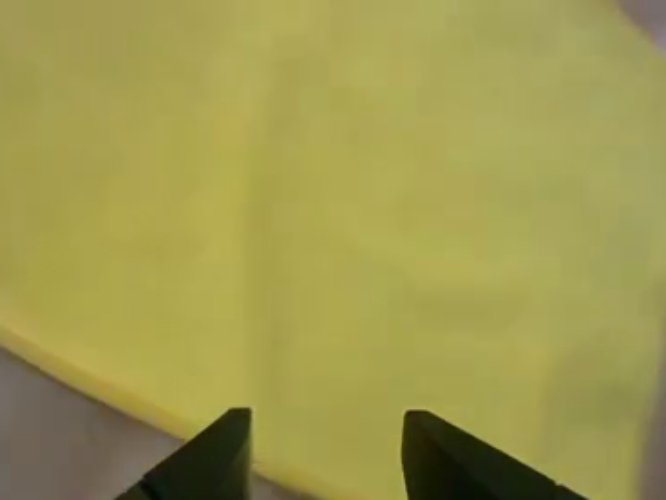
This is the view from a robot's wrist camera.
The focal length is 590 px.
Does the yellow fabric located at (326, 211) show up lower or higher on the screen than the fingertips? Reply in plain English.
In the picture, the yellow fabric located at (326, 211) appears higher than the fingertips.
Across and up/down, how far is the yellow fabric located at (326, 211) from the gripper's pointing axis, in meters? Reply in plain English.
You'd move 0.008 meters right and 0.023 meters up.
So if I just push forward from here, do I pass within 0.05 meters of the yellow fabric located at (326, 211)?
Yes.
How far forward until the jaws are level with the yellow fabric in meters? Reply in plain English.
Around 0.125 meters to go.
